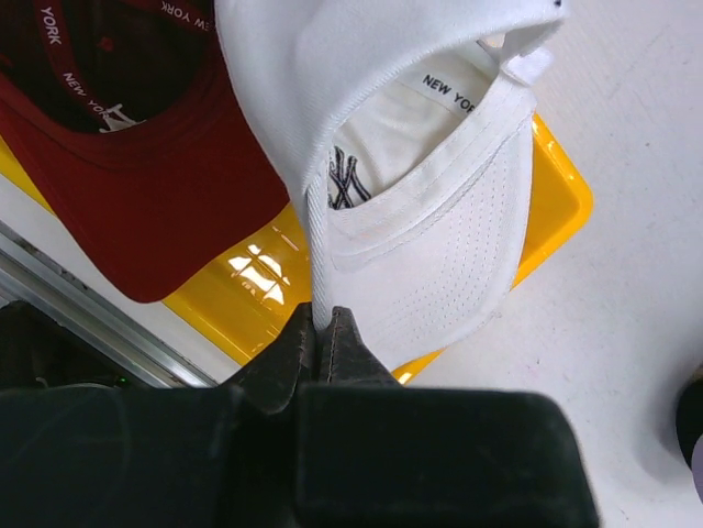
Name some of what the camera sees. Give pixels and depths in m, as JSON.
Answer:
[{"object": "white NY fabric cap", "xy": [439, 219], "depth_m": 0.222}, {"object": "upturned red fabric cap", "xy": [132, 198], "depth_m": 0.230}, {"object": "tray", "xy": [555, 204], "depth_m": 0.296}]

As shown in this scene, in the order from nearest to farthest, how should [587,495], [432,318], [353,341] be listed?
1. [587,495]
2. [353,341]
3. [432,318]

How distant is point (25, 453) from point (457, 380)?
0.39m

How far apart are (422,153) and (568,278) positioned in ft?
0.74

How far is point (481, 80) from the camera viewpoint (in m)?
0.21

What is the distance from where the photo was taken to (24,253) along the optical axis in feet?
1.02

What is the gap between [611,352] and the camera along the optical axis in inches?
15.82

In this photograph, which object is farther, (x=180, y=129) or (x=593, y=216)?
(x=593, y=216)

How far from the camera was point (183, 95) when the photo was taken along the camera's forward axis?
27.2 centimetres

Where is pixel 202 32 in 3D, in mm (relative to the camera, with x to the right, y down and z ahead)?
(-89, -148, 269)

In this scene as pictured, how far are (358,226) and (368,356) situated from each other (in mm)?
111

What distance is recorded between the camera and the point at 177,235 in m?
0.26

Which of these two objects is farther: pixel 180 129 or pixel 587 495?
pixel 180 129

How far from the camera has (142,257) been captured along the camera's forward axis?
228 millimetres

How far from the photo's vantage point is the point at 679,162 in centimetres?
35.4

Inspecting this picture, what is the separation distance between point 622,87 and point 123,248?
0.37m

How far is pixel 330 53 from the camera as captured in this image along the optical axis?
0.382 ft

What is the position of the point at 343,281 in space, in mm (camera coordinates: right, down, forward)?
(0, 6, 202)
